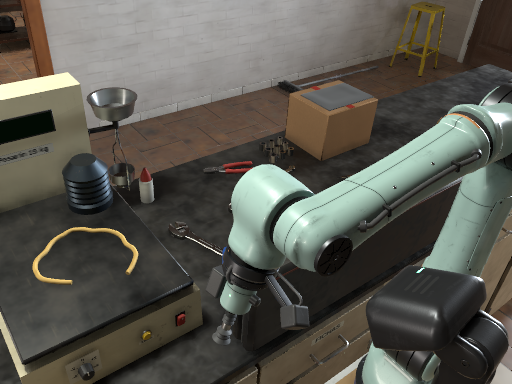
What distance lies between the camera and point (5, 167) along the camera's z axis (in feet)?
3.722

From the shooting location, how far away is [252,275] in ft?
1.826

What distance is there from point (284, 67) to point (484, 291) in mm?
4355

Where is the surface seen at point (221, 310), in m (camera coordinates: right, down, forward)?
(-0.081, 0.278, 1.129)

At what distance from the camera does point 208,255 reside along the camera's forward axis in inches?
50.26

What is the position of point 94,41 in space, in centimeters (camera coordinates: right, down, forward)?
(-112.9, -105.2, 336.6)

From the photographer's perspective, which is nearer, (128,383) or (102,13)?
(128,383)

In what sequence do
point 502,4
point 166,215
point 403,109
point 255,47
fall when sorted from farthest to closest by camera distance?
point 502,4
point 255,47
point 403,109
point 166,215

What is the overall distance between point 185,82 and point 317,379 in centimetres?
314.3

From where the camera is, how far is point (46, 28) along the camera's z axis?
3.132m

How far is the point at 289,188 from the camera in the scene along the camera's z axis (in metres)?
0.522

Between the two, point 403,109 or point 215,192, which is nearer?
point 215,192

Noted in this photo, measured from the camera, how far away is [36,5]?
2.948 m

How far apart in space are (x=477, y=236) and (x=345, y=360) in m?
0.758

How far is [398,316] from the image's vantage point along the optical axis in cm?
42.7

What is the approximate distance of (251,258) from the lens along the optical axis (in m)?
0.549

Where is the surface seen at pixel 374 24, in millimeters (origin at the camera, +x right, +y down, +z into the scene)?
(1252, -1770, 5088)

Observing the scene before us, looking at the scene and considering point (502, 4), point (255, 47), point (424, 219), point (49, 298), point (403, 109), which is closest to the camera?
point (49, 298)

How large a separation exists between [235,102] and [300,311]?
388.0 cm

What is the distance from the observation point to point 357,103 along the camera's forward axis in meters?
1.677

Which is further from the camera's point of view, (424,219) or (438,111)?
(438,111)

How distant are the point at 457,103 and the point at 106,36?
95.36 inches

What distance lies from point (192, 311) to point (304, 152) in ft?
2.802
